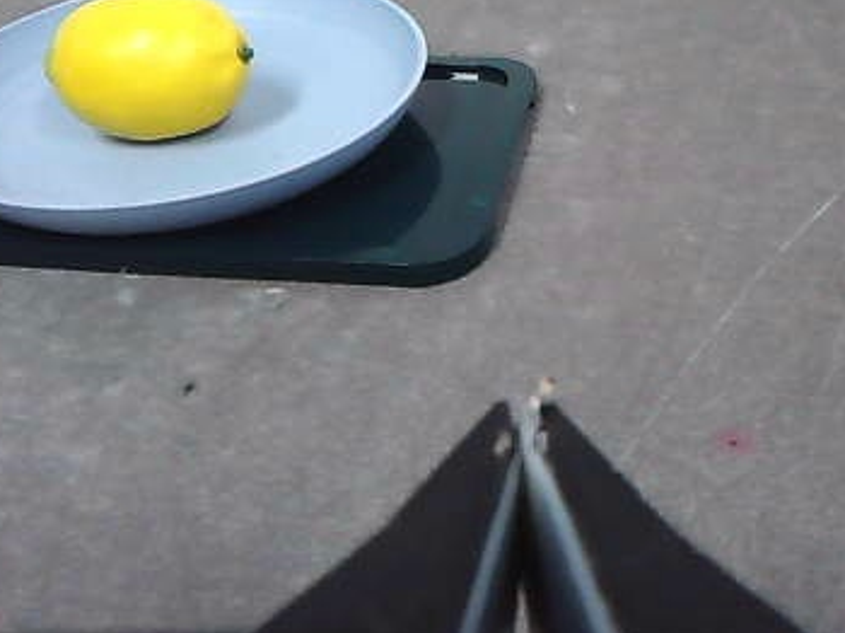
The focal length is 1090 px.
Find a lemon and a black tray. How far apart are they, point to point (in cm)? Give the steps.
Lemon: pixel (153, 64), depth: about 39.8 cm
Black tray: pixel (433, 187), depth: about 40.3 cm
Offset across the image: about 11.1 cm
Depth offset = 40.3 - 39.8 = 0.5 cm
Distance = sqrt(offset across the image^2 + depth offset^2) = sqrt(11.1^2 + 0.5^2) = 11.1 cm
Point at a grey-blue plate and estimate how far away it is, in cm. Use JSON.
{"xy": [351, 76], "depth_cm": 45.8}
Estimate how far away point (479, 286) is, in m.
0.360
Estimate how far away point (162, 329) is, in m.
0.347
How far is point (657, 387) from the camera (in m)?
0.316
